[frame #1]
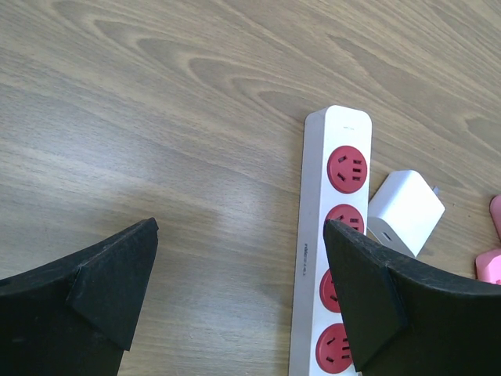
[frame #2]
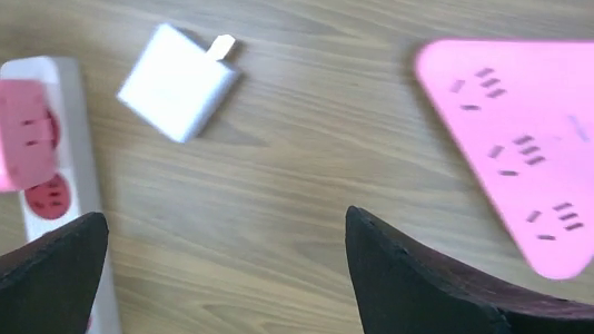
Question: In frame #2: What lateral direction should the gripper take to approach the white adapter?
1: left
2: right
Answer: 1: left

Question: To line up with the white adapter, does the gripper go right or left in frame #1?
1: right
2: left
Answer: 1: right

